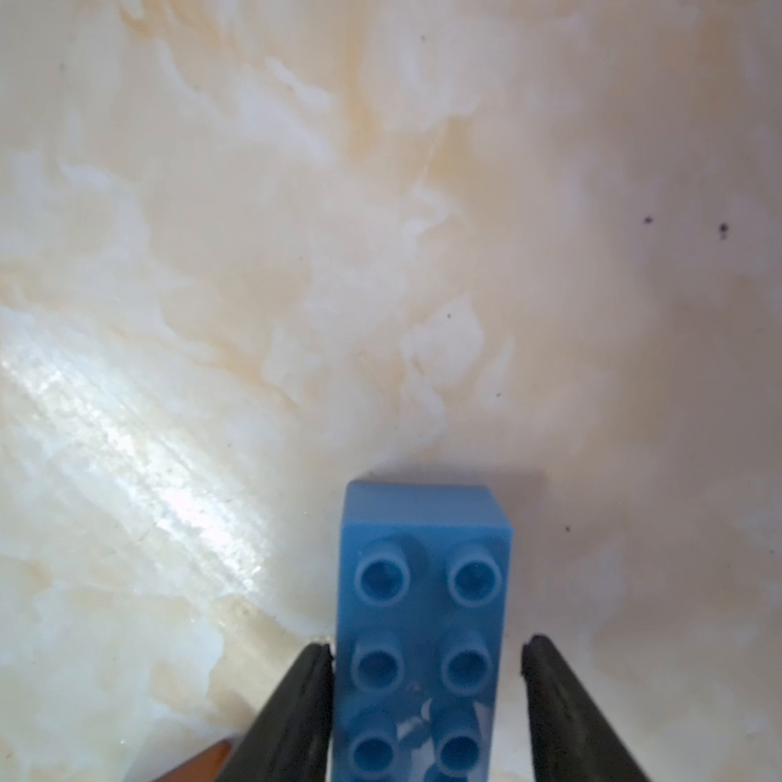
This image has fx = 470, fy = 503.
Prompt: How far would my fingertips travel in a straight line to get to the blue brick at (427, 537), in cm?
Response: 3.1 cm

